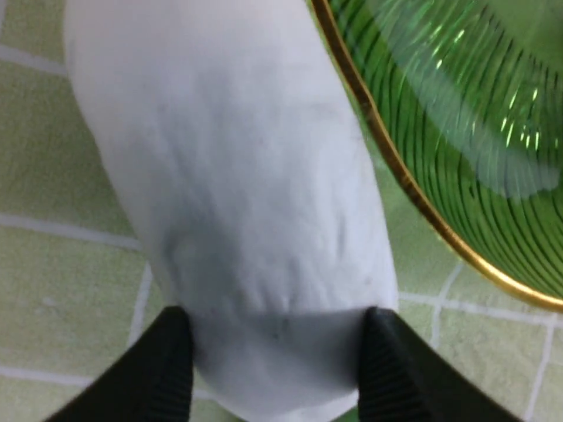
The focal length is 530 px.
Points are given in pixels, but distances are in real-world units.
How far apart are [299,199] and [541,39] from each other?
0.10 meters

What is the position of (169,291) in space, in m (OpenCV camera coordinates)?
(-0.024, 0.017, 0.111)

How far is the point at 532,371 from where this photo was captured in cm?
18.3

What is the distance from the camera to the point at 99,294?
0.14 meters

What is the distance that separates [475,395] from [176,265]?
6.0cm

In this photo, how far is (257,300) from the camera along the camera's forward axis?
0.11 metres

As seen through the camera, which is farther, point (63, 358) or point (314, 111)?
point (63, 358)

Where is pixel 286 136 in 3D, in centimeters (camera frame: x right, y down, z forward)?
(0.1, -1.4, 10.1)

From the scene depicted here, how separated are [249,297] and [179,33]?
0.05m

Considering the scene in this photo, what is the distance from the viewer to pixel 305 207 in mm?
103

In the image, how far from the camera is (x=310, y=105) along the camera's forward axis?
0.336 ft

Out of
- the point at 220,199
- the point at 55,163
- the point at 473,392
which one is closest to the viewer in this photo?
the point at 473,392

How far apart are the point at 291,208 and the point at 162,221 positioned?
0.085 ft

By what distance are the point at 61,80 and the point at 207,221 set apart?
0.178 feet

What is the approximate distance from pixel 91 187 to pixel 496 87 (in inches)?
4.53

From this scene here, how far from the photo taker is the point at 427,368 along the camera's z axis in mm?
88

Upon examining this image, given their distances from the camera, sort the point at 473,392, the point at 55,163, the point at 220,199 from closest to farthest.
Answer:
the point at 473,392 → the point at 220,199 → the point at 55,163

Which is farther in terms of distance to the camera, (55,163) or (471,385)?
(55,163)

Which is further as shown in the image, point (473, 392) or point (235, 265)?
point (235, 265)

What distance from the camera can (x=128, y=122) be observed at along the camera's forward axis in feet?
0.32

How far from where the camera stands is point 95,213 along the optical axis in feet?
0.44

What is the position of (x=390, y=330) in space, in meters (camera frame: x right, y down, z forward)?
(0.021, 0.023, 0.102)

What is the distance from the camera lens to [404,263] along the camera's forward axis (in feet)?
0.53
